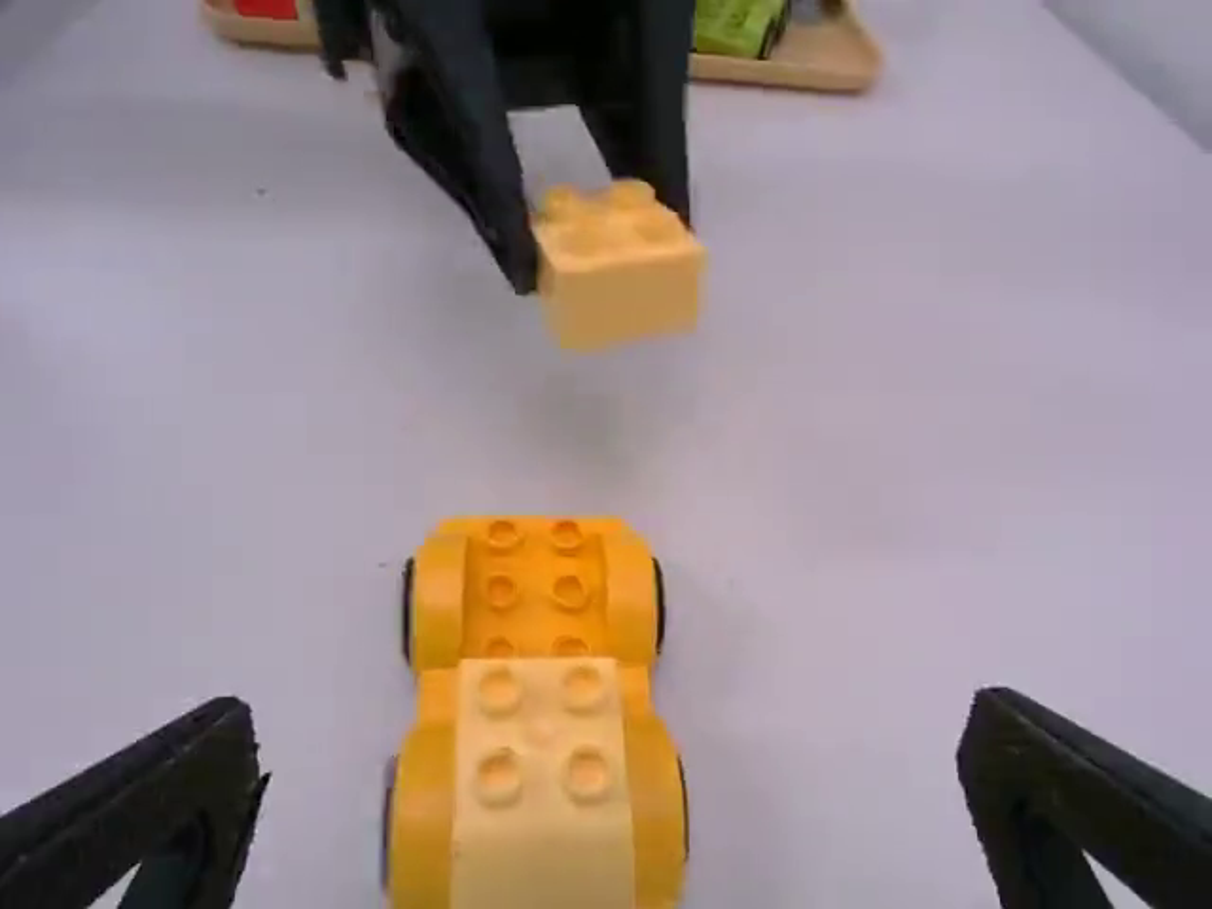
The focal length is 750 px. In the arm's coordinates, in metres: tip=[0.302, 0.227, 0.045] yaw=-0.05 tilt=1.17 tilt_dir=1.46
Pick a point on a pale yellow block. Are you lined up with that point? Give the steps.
Pale yellow block: at (540, 834)
Going straight down, the gripper lands at: (580, 837)
Gap right in the picture ≈ -0.007 m
Gap up in the picture ≈ 0.001 m
Picture right, in the arm's axes = (cos(yaw), sin(yaw)) = (cos(-0.05), sin(-0.05)) = (0.999, -0.050)
Picture up, in the arm's axes = (-sin(yaw), cos(yaw)) = (0.050, 0.999)
Move = gap right * picture right + gap up * picture up = -0.007 * (0.999, -0.050) + 0.001 * (0.050, 0.999) = (-0.007, 0.001) m
New position = tip + move = (0.302, 0.227) + (-0.007, 0.001) = (0.295, 0.228) m
Distance to move = sqrt((-0.007)^2 + 0.001^2) = 0.007 m
Lined up (within 0.02 m)? 0.007 < 0.02, so yes
